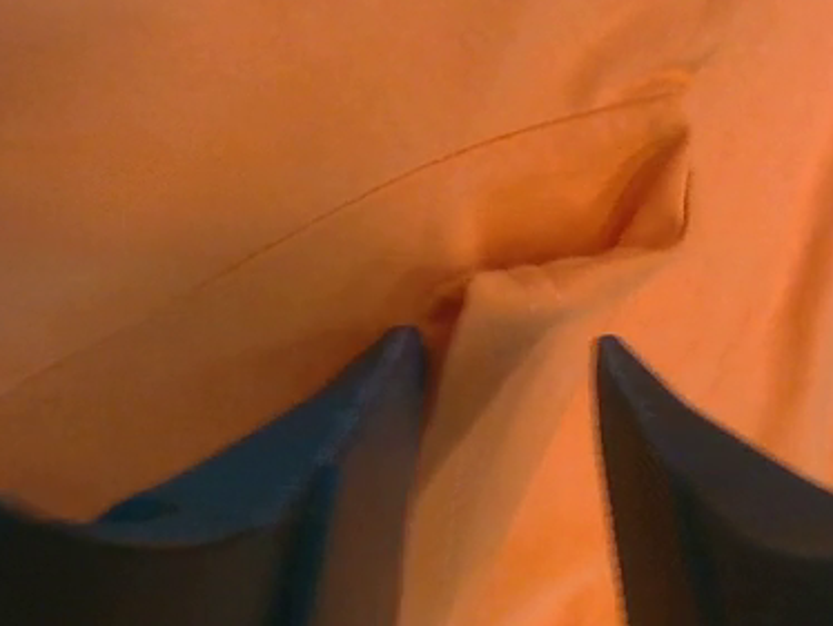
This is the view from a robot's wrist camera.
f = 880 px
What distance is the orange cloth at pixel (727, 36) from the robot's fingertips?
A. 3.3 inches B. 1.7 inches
A. 3.3 inches
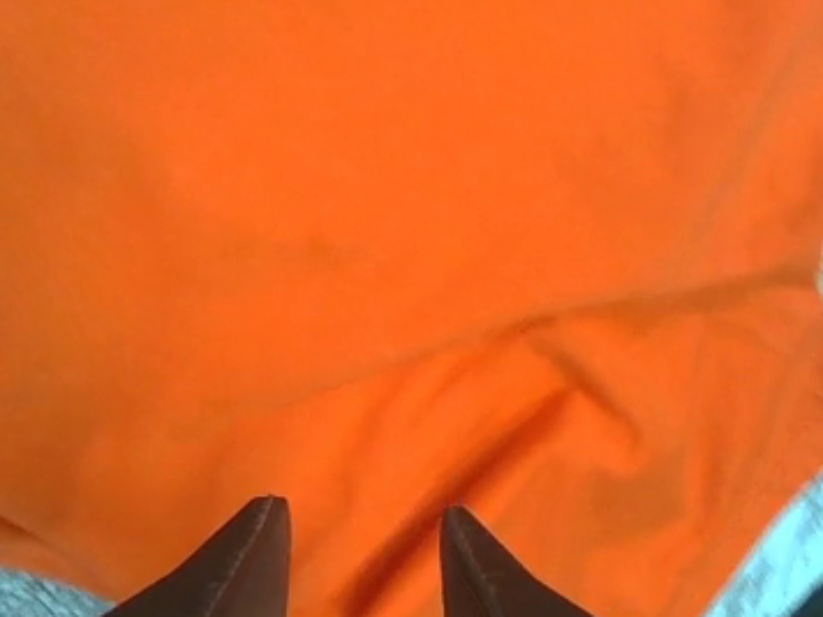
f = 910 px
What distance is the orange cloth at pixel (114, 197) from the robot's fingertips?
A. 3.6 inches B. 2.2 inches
A. 3.6 inches
